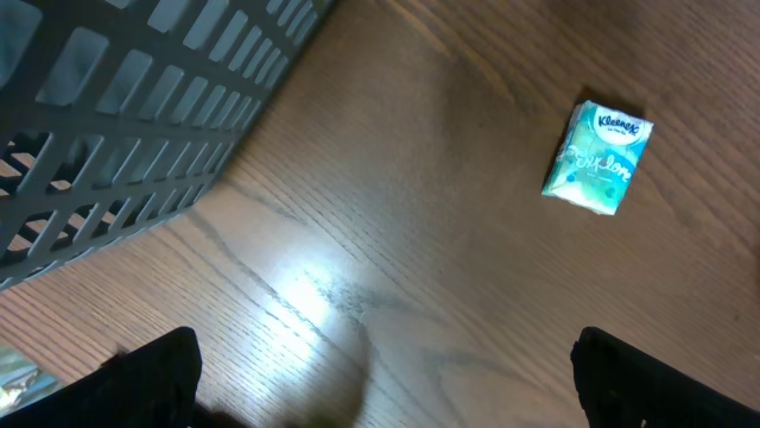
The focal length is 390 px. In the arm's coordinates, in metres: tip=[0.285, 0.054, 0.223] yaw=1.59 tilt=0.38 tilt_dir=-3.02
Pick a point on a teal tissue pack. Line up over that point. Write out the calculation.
Teal tissue pack: at (608, 134)
Going straight down, the gripper lands at: (392, 232)
Gap right in the image ≈ 0.157 m
Gap up in the image ≈ 0.079 m
Image right, in the arm's axes = (cos(yaw), sin(yaw)) = (cos(1.59), sin(1.59)) = (-0.019, 1.000)
Image up, in the arm's axes = (-sin(yaw), cos(yaw)) = (-1.000, -0.019)
Move = gap right * image right + gap up * image up = 0.157 * (-0.019, 1.000) + 0.079 * (-1.000, -0.019) = (-0.082, 0.155) m
New position = tip + move = (0.285, 0.054) + (-0.082, 0.155) = (0.203, 0.209) m
Length of the move = sqrt((-0.082)^2 + 0.155^2) = 0.175 m
Lined up before the move (within 0.02 m)? 0.175 >= 0.02, so no
